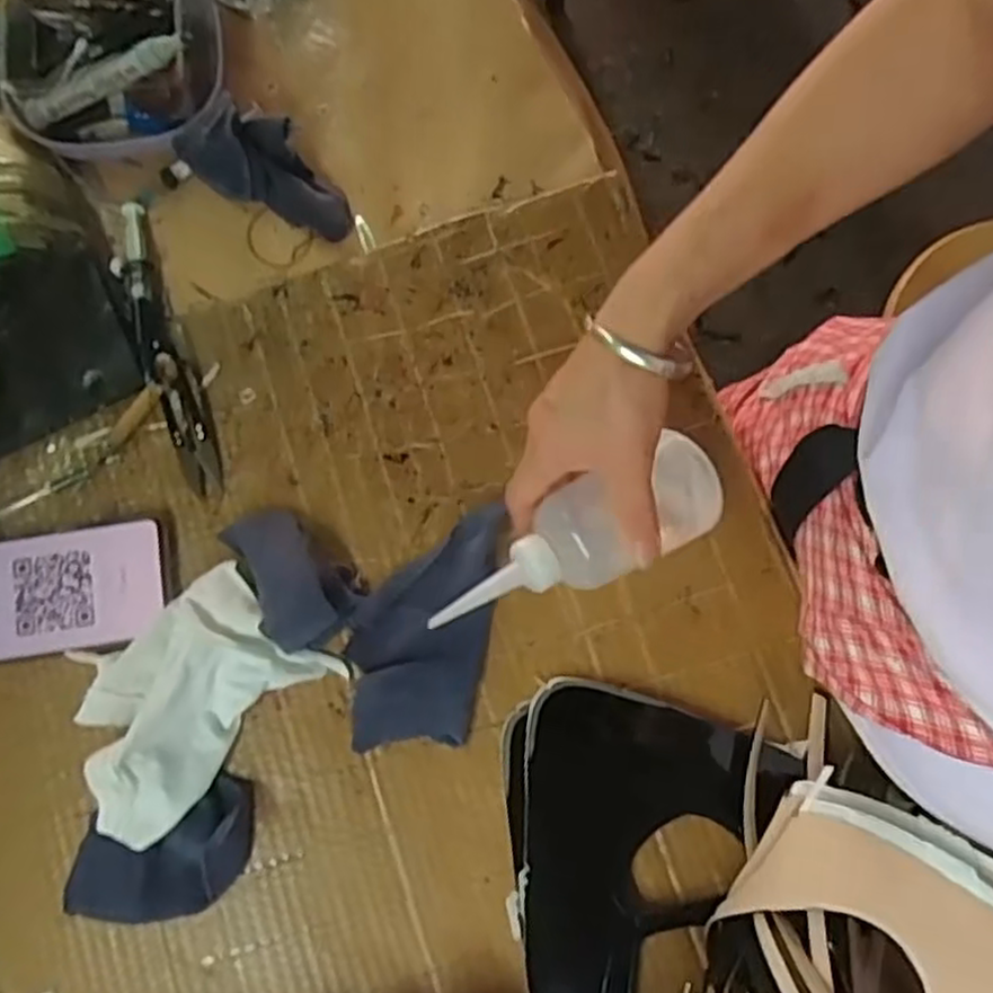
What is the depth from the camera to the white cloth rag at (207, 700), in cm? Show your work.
Edge pixels: (107, 837), (320, 651)
Physical span across the view ≈ 16.4 cm
Span in the image = sqrt((320 - 107)^2 + (837 - 651)^2) = 283 px
Focal length ≈ 810 px
Depth = focal length * physical span / span in the image = 810 * 16.4 / 283 = 46.9 cm
